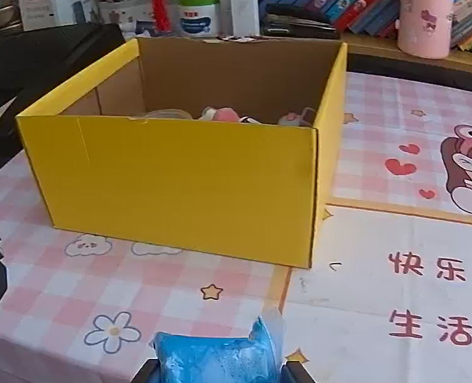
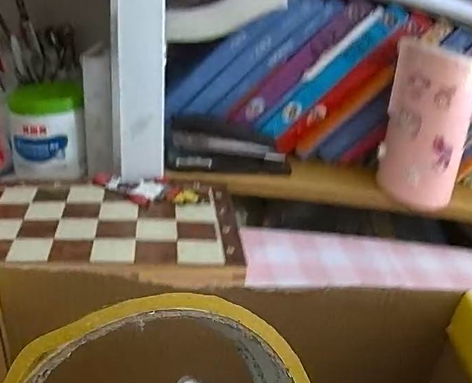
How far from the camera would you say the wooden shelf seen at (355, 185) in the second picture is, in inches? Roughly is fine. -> From the lens, the wooden shelf seen at (355, 185) in the second picture is about 21 in away.
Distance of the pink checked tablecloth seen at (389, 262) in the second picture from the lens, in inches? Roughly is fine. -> Along the camera's viewing axis, the pink checked tablecloth seen at (389, 262) in the second picture is 19 in out.
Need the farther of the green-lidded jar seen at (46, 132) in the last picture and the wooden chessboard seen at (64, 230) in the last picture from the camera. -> Measured from the camera, the farther of the green-lidded jar seen at (46, 132) in the last picture and the wooden chessboard seen at (64, 230) in the last picture is the green-lidded jar.
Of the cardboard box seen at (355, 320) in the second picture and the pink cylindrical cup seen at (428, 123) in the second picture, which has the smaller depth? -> Looking at the cardboard box seen at (355, 320) in the second picture and the pink cylindrical cup seen at (428, 123) in the second picture, what sits nearer the lens is the cardboard box.
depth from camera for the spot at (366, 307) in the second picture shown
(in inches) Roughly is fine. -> The picture puts the spot at (366, 307) in the second picture shown at a depth of 9 in.
